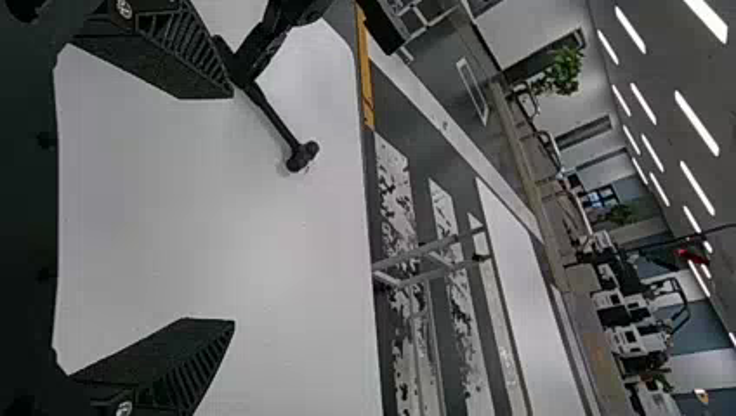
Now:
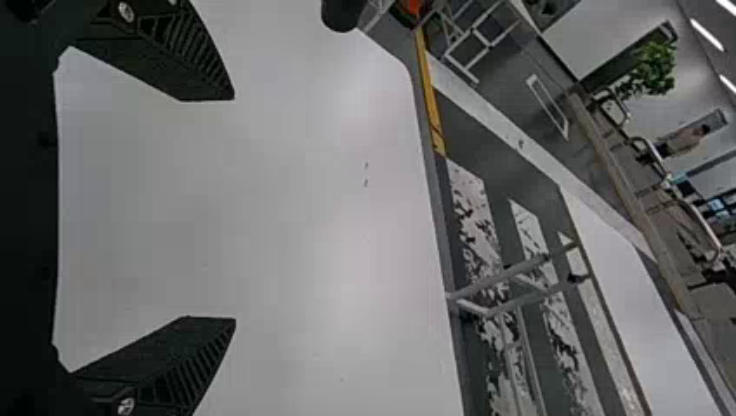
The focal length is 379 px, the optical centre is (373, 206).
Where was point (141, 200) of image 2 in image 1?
[85, 182]
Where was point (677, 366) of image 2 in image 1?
[546, 335]
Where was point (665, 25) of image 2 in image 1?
[578, 31]
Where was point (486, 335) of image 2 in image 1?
[396, 303]
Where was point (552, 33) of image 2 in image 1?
[484, 22]
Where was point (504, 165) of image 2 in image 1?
[427, 145]
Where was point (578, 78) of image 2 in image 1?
[502, 68]
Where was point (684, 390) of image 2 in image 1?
[548, 354]
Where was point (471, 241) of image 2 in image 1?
[390, 216]
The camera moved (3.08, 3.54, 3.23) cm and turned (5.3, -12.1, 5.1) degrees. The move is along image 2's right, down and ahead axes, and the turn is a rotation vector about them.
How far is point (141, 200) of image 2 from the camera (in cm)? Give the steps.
Match in image 1: (85, 182)
Lens distortion: small
Corrected for the turn = (85, 182) rotated by (-5.3, 12.1, -5.1) degrees = (196, 237)
Disparity in x = 196 - 141 = 55 px
Pixels from centre = 196 - 373 = -177 px
Depth = (focal length * move right - pixels from centre * move ahead) / disparity = (379 * 3.08 - (-177) * 3.23) / 55 = (1167.32 - (-571.71)) / 55 = 1739.03 / 55 = 31.6 cm
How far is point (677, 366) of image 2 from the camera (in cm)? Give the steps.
Match in image 1: (546, 335)
Lens distortion: small
Corrected for the turn = (546, 335) rotated by (-5.3, 12.1, -5.1) degrees = (680, 374)
Disparity in y = 374 - 366 = 8 px, too small to triangulate
Depth by eye ≈ 109.5 cm
